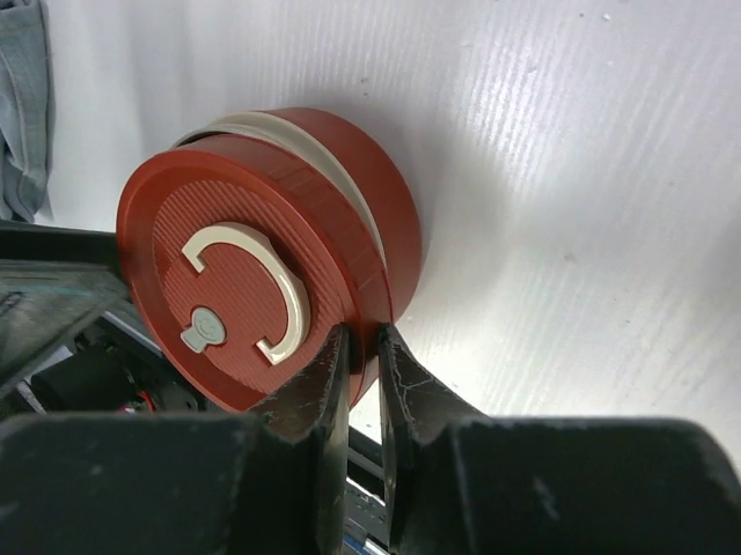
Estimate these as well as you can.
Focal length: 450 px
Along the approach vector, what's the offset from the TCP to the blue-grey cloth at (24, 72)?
About 0.203 m along the axis.

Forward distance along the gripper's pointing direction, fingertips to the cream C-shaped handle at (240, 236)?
About 0.020 m, forward only.

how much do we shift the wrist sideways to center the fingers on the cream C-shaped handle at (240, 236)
I'd say 0.039 m to the left.

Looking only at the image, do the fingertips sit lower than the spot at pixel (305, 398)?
No.

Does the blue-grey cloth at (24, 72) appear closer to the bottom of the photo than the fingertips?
No.

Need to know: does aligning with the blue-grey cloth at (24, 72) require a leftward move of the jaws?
Yes

